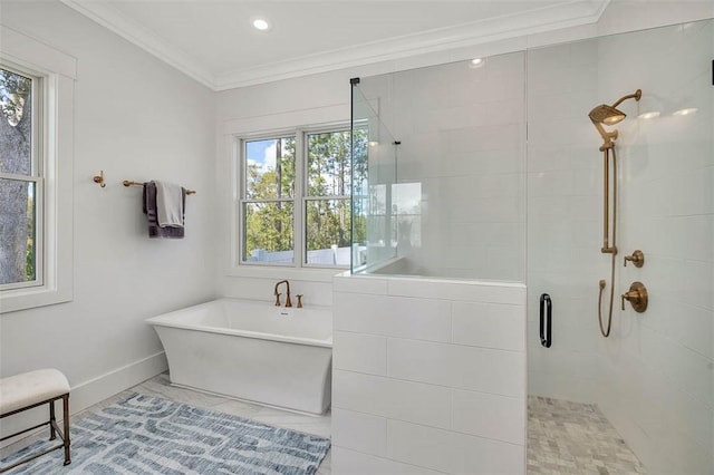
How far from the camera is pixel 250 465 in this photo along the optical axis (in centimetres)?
164

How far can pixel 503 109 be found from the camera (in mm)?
1885

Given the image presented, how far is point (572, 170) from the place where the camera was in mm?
2168

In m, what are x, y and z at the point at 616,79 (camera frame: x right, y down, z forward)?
(1.49, -0.91, 1.88)

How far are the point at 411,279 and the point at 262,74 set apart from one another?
261cm

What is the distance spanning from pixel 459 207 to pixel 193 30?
240 centimetres

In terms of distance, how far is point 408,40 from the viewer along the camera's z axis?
2.62 metres

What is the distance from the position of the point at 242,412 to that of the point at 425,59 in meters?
2.94

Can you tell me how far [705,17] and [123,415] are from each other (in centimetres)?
369

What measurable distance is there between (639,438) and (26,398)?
3038 mm

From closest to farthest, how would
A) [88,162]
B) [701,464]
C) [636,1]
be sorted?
[701,464] < [636,1] < [88,162]

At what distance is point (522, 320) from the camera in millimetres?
1279

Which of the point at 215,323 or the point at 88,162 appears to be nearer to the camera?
the point at 88,162

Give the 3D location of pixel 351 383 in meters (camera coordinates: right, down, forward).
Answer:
(-0.02, 0.68, 1.53)

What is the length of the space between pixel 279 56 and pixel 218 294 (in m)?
2.34

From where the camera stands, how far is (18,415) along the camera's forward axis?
1840mm

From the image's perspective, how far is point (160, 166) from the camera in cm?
272

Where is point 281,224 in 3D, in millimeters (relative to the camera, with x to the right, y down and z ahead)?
(-749, -128, 3258)

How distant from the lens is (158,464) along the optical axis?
5.40 ft

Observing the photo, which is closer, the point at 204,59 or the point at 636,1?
the point at 636,1

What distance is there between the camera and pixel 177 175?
2.88m

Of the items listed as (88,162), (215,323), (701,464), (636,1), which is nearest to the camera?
(701,464)

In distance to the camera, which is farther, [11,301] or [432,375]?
[11,301]
